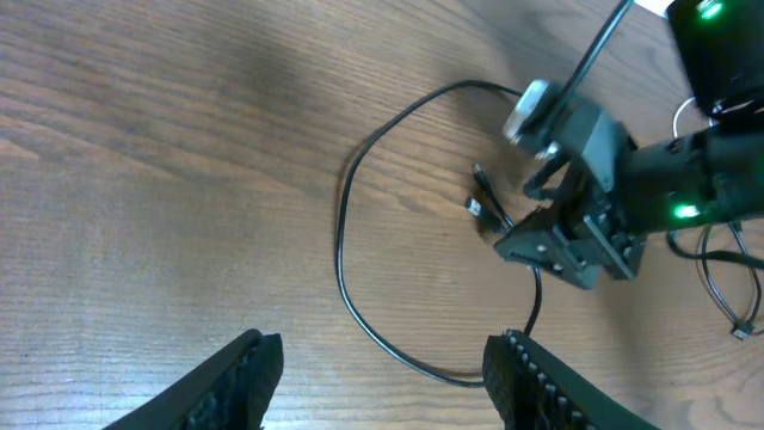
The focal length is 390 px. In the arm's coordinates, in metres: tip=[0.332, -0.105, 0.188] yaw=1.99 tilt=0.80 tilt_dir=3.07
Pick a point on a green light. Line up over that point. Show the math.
Green light: at (685, 210)
Where the gripper would land: (257, 319)
Error right in the image ≈ 0.208 m
Error up in the image ≈ 0.067 m
Image right, in the arm's axes = (cos(yaw), sin(yaw)) = (cos(1.99), sin(1.99)) = (-0.407, 0.913)
Image up, in the arm's axes = (-sin(yaw), cos(yaw)) = (-0.913, -0.407)
Move = error right · image right + error up · image up = 0.208 · (-0.407, 0.913) + 0.067 · (-0.913, -0.407) = (-0.146, 0.163) m
Goal = tip + move = (0.332, -0.105) + (-0.146, 0.163) = (0.186, 0.058) m
Distance to move = √((-0.146)² + 0.163²) = 0.219 m
Lined up to begin with (within 0.02 m)? 0.219 ≥ 0.02, so no
